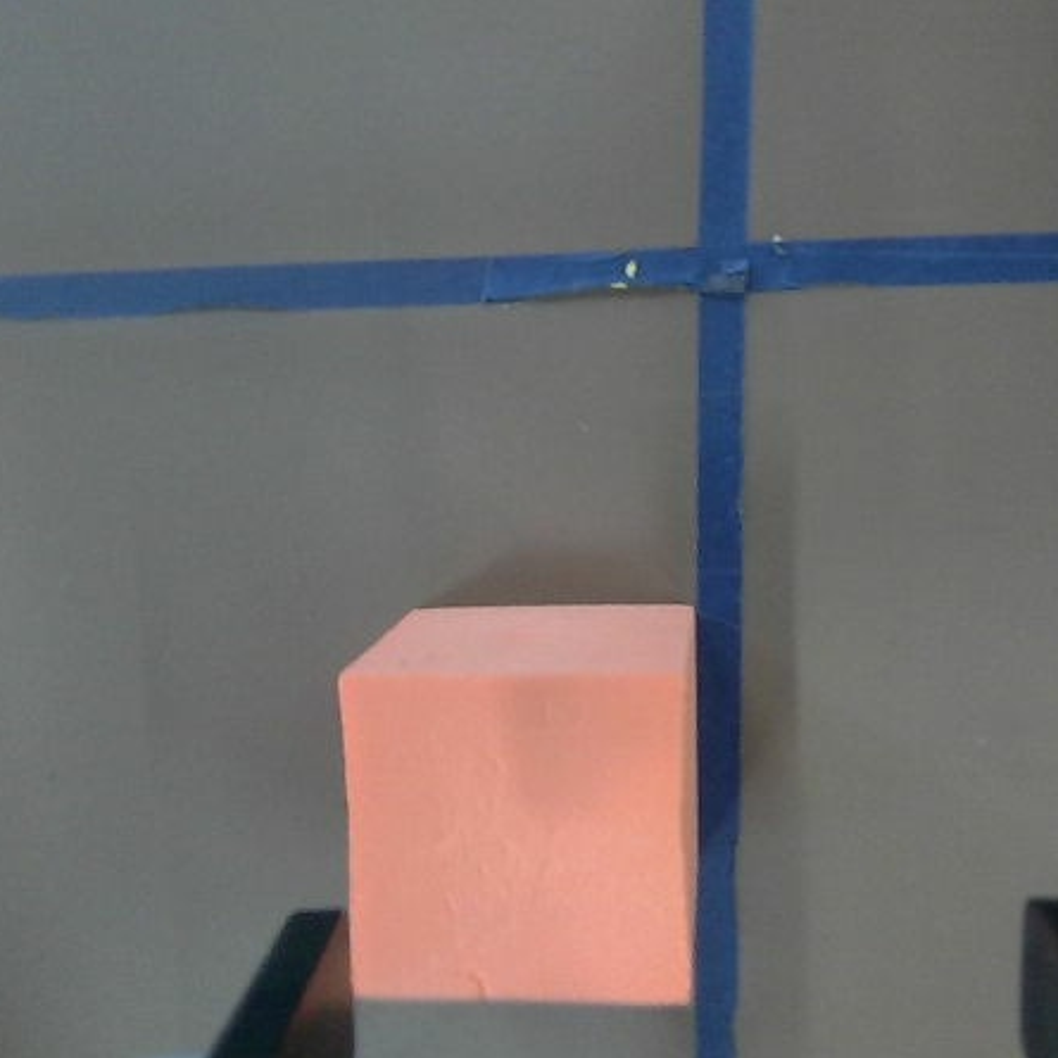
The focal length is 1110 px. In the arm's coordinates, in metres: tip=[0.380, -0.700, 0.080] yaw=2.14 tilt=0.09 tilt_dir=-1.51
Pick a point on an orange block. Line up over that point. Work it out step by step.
Orange block: at (524, 802)
Where the gripper would land: (680, 867)
Offset right in the image ~ -0.026 m
Offset up in the image ~ 0.011 m
Image right, in the arm's axes = (cos(yaw), sin(yaw)) = (cos(2.14), sin(2.14)) = (-0.539, 0.842)
Image up, in the arm's axes = (-sin(yaw), cos(yaw)) = (-0.842, -0.539)
Move = offset right * image right + offset up * image up = -0.026 * (-0.539, 0.842) + 0.011 * (-0.842, -0.539) = (0.005, -0.028) m
Target = tip + move = (0.380, -0.700) + (0.005, -0.028) = (0.385, -0.728) m
Distance to move = sqrt(0.005**2 + (-0.028)**2) = 0.028 m
Lined up before the move (within 0.02 m)? 0.028 >= 0.02, so no
